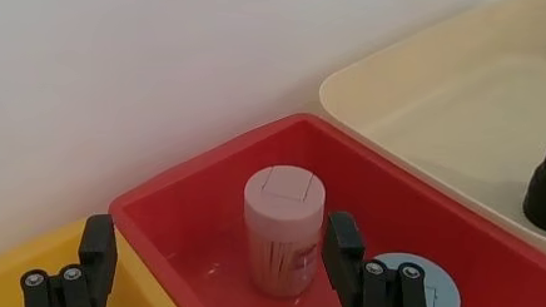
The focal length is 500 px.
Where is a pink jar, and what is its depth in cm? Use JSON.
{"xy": [284, 194], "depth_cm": 30.3}
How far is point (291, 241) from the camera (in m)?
0.302
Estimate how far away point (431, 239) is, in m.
0.323
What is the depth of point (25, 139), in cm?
31.9
